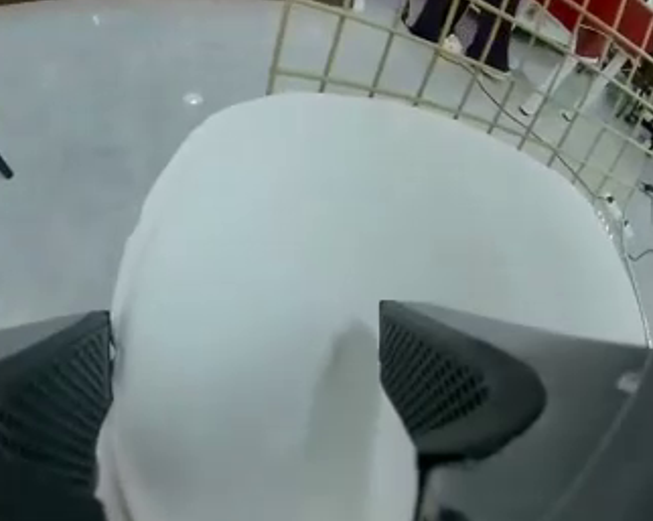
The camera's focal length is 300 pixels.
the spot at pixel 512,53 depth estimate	1708 millimeters
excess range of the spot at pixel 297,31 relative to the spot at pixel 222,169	899 millimeters
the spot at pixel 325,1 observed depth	1163 millimeters
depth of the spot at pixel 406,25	1348 millimeters
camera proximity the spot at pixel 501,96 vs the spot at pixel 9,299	The spot at pixel 9,299
